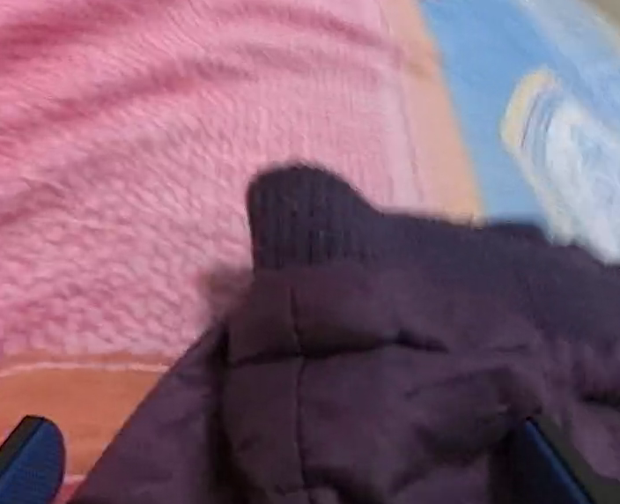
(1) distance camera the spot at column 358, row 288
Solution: I'd estimate 4.7 in.
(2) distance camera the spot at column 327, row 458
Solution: I'd estimate 3.9 in.
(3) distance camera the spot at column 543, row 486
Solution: I'd estimate 3.6 in.
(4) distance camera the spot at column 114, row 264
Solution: I'd estimate 5.3 in.
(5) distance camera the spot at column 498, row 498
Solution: I'd estimate 4.1 in.
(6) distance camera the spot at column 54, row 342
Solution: I'd estimate 4.5 in.
